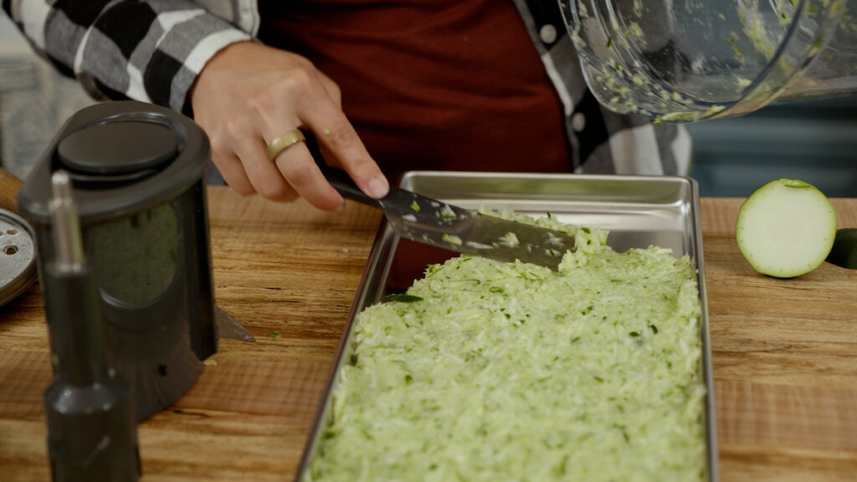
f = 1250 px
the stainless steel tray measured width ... 233 mm
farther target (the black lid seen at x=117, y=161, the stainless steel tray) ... The stainless steel tray
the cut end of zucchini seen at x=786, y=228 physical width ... 64 mm
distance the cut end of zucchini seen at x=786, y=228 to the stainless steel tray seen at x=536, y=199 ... 174 mm
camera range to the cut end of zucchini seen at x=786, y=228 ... 791 mm
